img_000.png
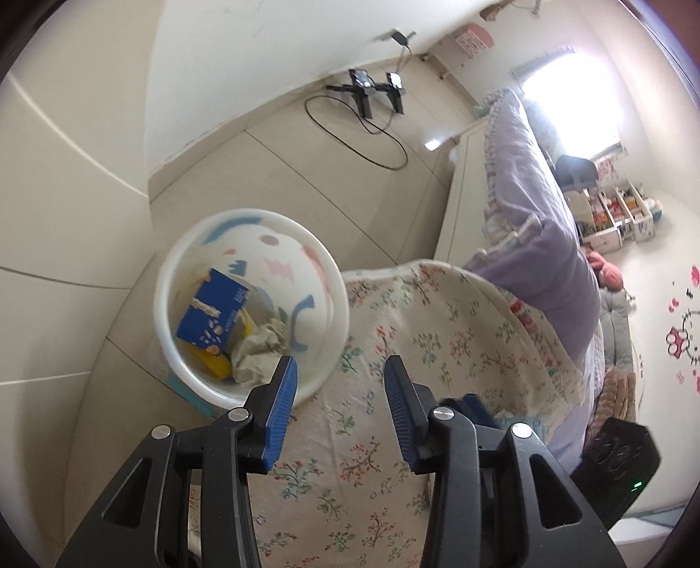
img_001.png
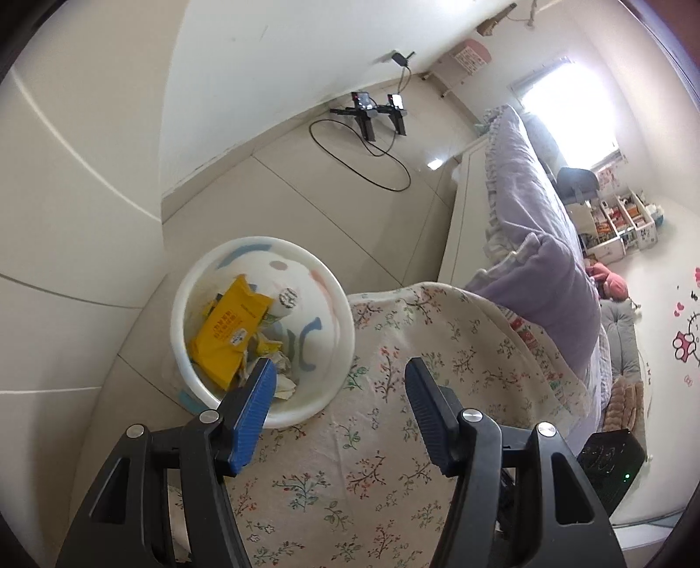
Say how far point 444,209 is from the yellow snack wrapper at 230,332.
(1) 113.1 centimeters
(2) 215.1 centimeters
(1)
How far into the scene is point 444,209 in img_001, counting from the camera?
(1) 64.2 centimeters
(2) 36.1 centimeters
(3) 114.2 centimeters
(3)
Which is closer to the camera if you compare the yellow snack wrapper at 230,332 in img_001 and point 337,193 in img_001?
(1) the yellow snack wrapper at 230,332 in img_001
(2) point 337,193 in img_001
(1)
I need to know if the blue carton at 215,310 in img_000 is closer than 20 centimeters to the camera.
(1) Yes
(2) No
(2)
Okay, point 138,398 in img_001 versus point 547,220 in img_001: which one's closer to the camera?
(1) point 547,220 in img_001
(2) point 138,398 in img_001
(2)
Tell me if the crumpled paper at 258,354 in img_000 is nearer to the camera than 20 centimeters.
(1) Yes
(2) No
(2)
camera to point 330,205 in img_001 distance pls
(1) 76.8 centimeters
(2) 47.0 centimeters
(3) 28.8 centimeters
(1)
